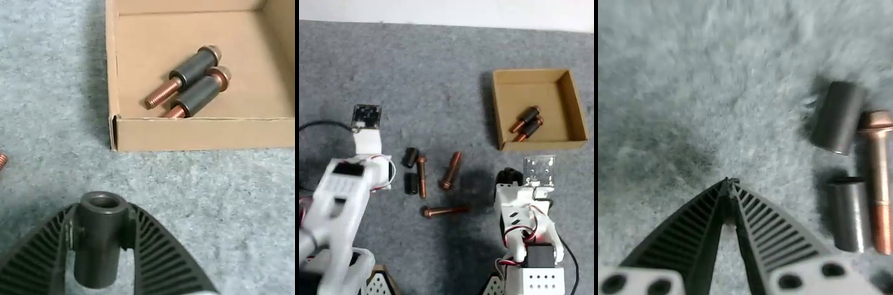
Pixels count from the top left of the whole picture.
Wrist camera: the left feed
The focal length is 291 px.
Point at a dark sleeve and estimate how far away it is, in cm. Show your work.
Pixel: (98, 240)
Edges: (99, 288), (103, 191)
Apparent span = √((103 - 99)² + (288 - 191)²) = 97 px
Physical span ≈ 4.1 cm
Depth = focal length · physical span / apparent span = 291 · 4.1 / 97 = 12.3 cm
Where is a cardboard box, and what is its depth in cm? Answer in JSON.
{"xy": [213, 132], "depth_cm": 17.9}
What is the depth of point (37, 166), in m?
0.192
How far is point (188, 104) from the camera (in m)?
0.197
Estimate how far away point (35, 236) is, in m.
0.101
